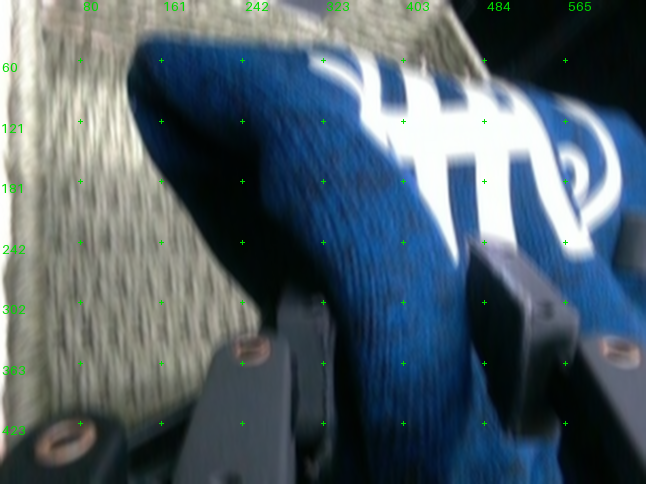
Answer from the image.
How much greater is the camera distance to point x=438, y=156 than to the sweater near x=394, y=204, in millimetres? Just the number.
52

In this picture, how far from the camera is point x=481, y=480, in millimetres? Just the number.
89

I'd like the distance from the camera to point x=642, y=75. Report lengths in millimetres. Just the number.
1332

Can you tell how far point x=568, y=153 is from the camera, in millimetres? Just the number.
172

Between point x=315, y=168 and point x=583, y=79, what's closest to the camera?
point x=315, y=168

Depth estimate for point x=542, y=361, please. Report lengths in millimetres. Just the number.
69

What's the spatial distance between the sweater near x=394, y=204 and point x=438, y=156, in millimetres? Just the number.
59

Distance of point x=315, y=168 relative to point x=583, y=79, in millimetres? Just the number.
1759

